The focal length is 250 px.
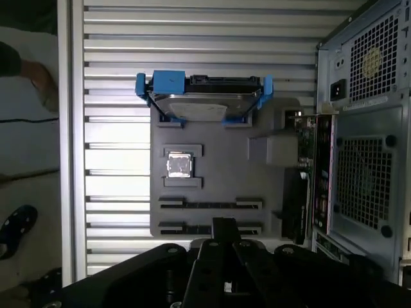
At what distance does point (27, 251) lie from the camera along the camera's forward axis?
3.901ft

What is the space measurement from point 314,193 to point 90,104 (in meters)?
0.351

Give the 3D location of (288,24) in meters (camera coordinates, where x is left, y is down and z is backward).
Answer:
(-0.121, -0.194, -0.369)

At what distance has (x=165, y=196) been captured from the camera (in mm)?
366

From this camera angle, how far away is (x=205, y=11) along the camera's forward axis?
366mm

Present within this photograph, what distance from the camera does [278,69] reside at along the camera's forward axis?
1.219 feet

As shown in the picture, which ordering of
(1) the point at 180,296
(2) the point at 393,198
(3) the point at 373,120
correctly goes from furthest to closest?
(3) the point at 373,120 > (2) the point at 393,198 > (1) the point at 180,296

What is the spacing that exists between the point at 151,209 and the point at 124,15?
0.284m

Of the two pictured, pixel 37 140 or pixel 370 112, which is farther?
pixel 37 140

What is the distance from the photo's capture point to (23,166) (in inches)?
46.03

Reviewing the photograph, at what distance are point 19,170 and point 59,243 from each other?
388 mm

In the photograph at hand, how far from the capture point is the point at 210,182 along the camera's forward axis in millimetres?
369

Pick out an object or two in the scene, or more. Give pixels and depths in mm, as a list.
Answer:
- thin dark ram stick (193, 228): 369 mm
- expansion card (309, 145): 301 mm
- upright hard drive (204, 103): 246 mm
- grey parts tray (218, 176): 369 mm

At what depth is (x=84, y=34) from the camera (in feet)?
1.203

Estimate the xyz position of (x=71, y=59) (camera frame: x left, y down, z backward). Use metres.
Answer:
(0.199, -0.144, -0.370)

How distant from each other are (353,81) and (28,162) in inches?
52.46

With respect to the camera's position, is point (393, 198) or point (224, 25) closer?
point (393, 198)

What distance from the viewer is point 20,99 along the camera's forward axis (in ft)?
3.784
